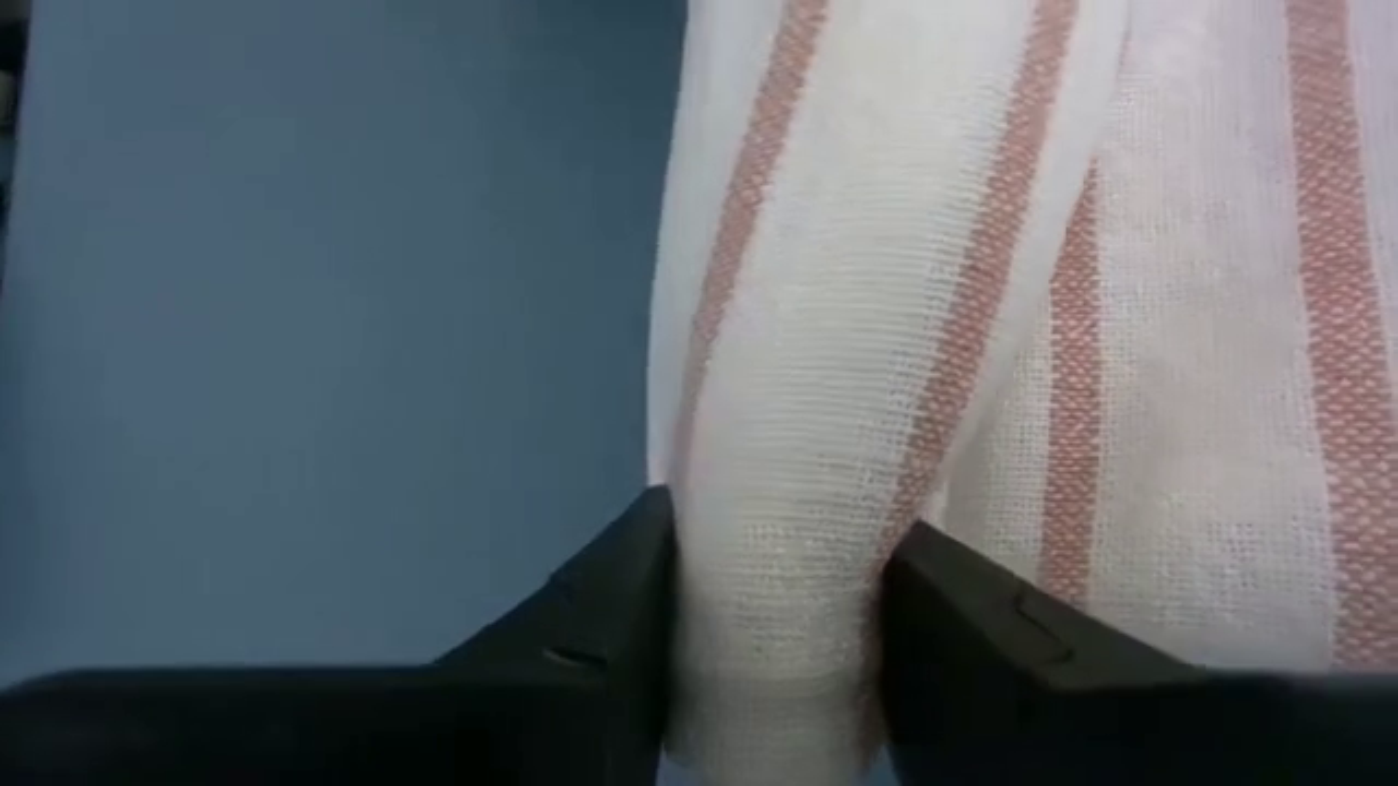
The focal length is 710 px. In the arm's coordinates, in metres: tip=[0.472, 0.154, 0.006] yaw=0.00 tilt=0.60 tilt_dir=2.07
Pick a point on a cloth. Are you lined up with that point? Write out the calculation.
Cloth: pixel (776, 536)
Going straight down, the gripper lands at: (770, 516)
Error right in the picture ≈ 0.007 m
Error up in the picture ≈ -0.002 m
Picture right, in the arm's axes = (cos(yaw), sin(yaw)) = (cos(0.00), sin(0.00)) = (1.000, 0.000)
Picture up, in the arm's axes = (-sin(yaw), cos(yaw)) = (0.000, 1.000)
Move = error right · picture right + error up · picture up = 0.007 · (1.000, 0.000) + (-0.002) · (0.000, 1.000) = (0.007, -0.002) m
Goal = tip + move = (0.472, 0.154) + (0.007, -0.002) = (0.479, 0.152) m
Length of the move = √(0.007² + (-0.002)²) = 0.007 m
Lined up (within 0.02 m)? 0.007 < 0.02, so yes
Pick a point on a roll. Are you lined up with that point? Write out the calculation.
Roll: pixel (1224, 328)
Going straight down, the gripper lands at: (770, 516)
Error right in the picture ≈ 0.067 m
Error up in the picture ≈ 0.028 m
Picture right, in the arm's axes = (cos(yaw), sin(yaw)) = (cos(0.00), sin(0.00)) = (1.000, 0.000)
Picture up, in the arm's axes = (-sin(yaw), cos(yaw)) = (0.000, 1.000)
Move = error right · picture right + error up · picture up = 0.067 · (1.000, 0.000) + 0.028 · (0.000, 1.000) = (0.067, 0.028) m
Goal = tip + move = (0.472, 0.154) + (0.067, 0.028) = (0.539, 0.182) m
Length of the move = √(0.067² + 0.028²) = 0.073 m
Lined up (within 0.02 m)? 0.073 ≥ 0.02, so no
